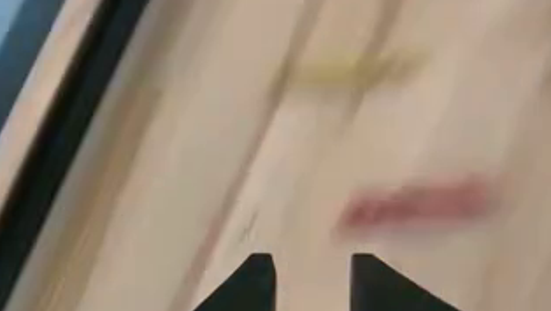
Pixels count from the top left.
How far is pixel (121, 187) from pixel (90, 269)? Give it in mm. Number only. 50
Along the viewing direction, how far away is pixel (532, 310)? Give it in mm. Number only. 326
What distance separates pixel (192, 220) from the camera? Give it in mm. Number only. 326
Range to pixel (32, 280)? Give it in mm. Number only. 318
Give me the depth of pixel (200, 130). Give it in mm. Number only. 332
